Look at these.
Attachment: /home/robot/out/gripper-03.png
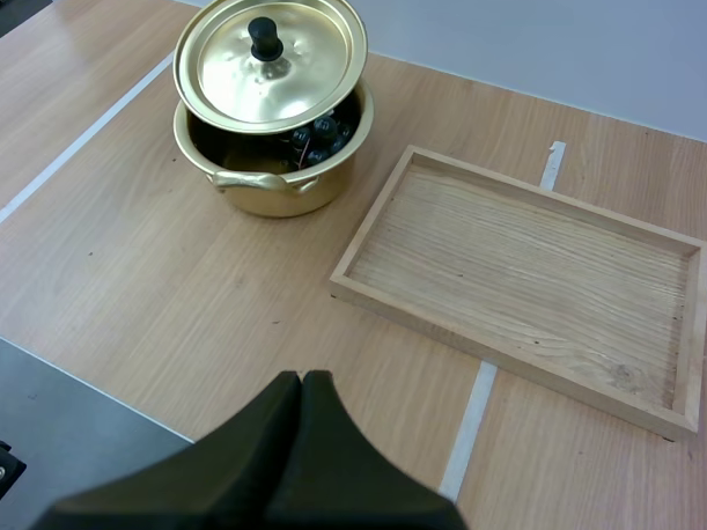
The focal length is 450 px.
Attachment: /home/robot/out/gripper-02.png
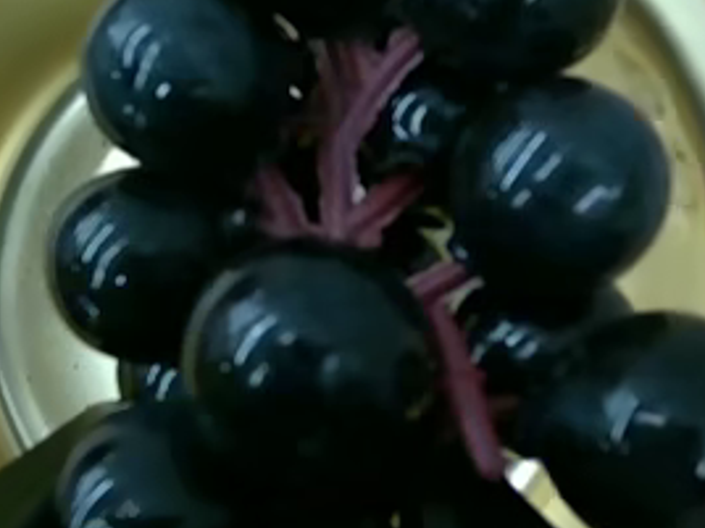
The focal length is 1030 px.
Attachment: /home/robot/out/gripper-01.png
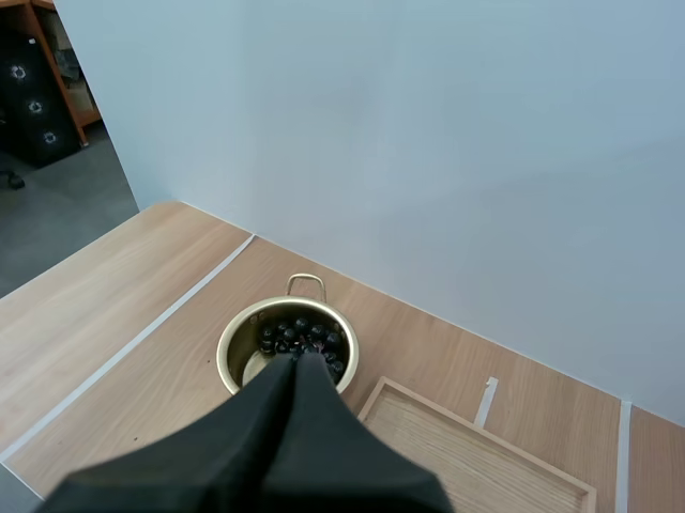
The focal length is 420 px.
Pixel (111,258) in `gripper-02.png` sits 10.1 cm from the camera.
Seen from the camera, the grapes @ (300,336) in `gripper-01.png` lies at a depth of 54.1 cm.
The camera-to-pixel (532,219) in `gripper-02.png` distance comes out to 9.3 cm.
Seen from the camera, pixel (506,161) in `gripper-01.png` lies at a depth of 43.6 cm.
